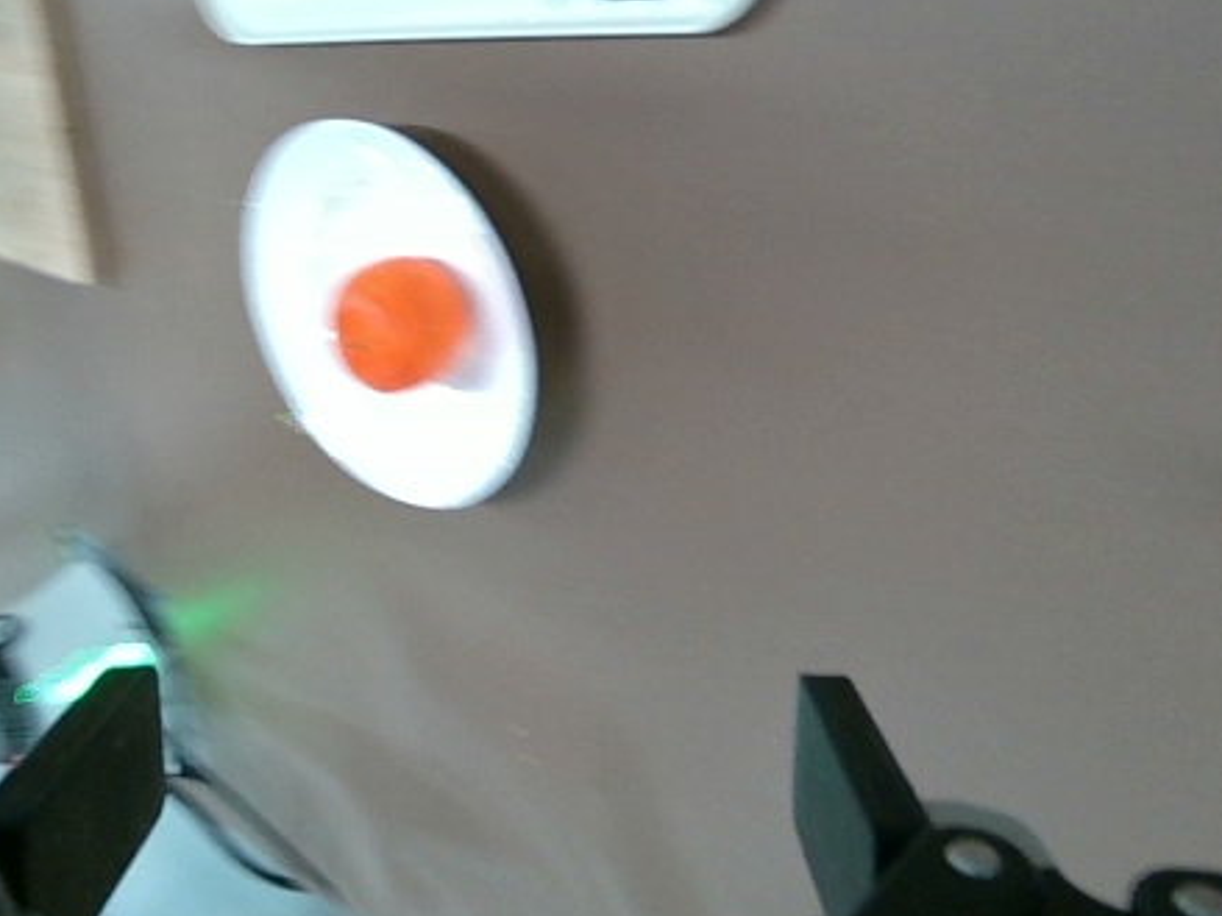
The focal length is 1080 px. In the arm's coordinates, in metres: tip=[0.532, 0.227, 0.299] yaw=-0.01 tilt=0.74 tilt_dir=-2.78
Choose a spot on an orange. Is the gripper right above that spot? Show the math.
Orange: pixel (399, 307)
Spot straight below the gripper: (1071, 233)
Error right in the picture ≈ -0.300 m
Error up in the picture ≈ -0.084 m
Picture right, in the arm's axes = (cos(yaw), sin(yaw)) = (cos(-0.01), sin(-0.01)) = (1.000, -0.010)
Picture up, in the arm's axes = (-sin(yaw), cos(yaw)) = (0.010, 1.000)
Move = error right * picture right + error up * picture up = -0.300 * (1.000, -0.010) + (-0.084) * (0.010, 1.000) = (-0.301, -0.081) m
New position = tip + move = (0.532, 0.227) + (-0.301, -0.081) = (0.231, 0.146) m
Length of the move = sqrt((-0.301)^2 + (-0.081)^2) = 0.312 m
Lined up (within 0.02 m)? 0.312 >= 0.02, so no
